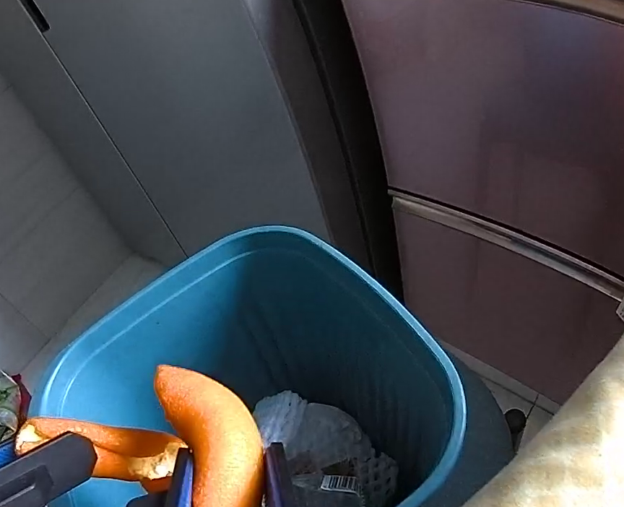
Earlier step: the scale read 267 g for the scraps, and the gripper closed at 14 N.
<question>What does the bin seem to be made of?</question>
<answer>The bin seems to be made of plastic.</answer>
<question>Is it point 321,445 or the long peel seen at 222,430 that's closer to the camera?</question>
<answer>The long peel seen at 222,430.</answer>
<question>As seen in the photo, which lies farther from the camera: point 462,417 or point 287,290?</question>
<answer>Point 287,290, I'd say.</answer>
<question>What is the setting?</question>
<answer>Indoors, apparently a kitchen</answer>
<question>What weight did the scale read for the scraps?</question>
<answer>The scale read 267 g for the scraps.</answer>
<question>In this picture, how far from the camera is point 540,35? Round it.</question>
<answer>Depth: 34 centimetres.</answer>
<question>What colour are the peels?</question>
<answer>The peels are orange.</answer>
